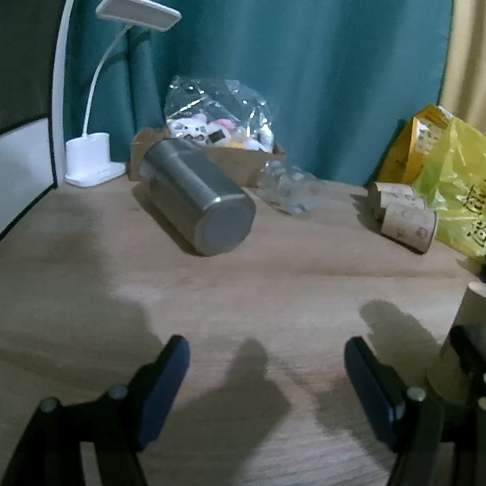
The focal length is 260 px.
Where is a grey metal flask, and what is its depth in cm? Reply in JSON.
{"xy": [212, 212], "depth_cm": 21.4}
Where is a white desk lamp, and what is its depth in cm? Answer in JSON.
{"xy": [89, 164], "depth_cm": 33.9}
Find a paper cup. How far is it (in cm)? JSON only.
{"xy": [409, 226], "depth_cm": 33.5}
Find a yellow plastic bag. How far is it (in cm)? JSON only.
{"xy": [475, 187], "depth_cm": 37.2}
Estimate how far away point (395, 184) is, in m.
0.438
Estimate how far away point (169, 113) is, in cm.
35.1
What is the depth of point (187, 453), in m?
0.113
